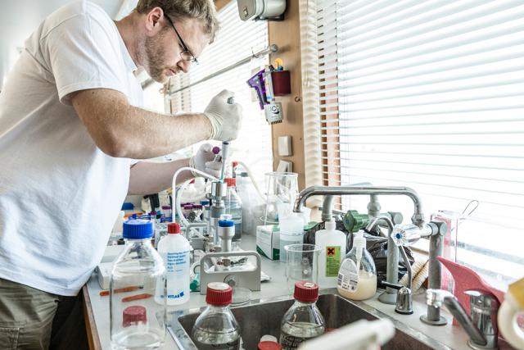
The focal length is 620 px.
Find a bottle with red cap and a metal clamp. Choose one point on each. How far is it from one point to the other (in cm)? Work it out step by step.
Bottle with red cap: pixel (175, 265), depth ~ 141.1 cm
Metal clamp: pixel (226, 274), depth ~ 147.6 cm
Offset in the image plane ~ 11.5 cm
Depth offset = 147.6 - 141.1 = 6.5 cm
Distance = sqrt(offset in the image plane**2 + depth offset**2) = sqrt(11.5**2 + 6.5**2) = 13.2 cm
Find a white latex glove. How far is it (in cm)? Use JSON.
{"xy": [223, 116], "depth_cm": 171.0}
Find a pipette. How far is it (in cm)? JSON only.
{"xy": [225, 149], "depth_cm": 176.7}
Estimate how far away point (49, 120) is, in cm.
150.4
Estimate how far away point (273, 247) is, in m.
1.728
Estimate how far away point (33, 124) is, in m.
1.501
